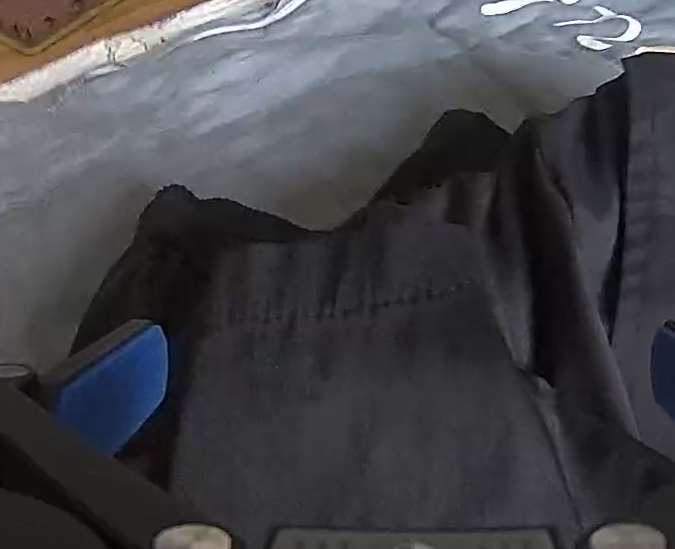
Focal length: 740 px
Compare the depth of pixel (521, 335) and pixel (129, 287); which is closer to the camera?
Pixel (521, 335).
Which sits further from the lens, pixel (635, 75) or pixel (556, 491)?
Pixel (635, 75).
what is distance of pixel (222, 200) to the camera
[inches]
11.0 inches.
